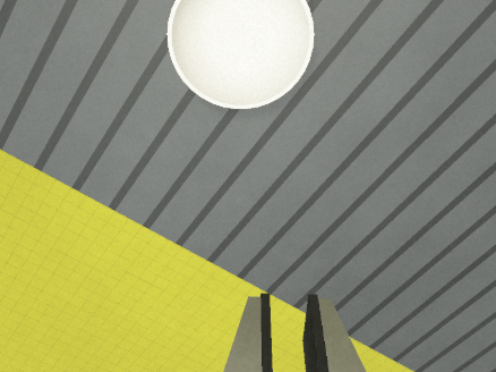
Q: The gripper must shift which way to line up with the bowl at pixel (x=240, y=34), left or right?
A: Left.
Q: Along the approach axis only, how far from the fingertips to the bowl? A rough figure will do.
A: 31 centimetres.
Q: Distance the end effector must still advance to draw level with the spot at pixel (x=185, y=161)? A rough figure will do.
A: 31 centimetres.
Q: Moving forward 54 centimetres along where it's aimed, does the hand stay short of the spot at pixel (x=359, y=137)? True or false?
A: False.
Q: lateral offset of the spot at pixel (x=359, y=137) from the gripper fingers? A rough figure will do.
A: Right: 9 centimetres.
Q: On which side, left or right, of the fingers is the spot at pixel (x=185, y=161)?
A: Left.
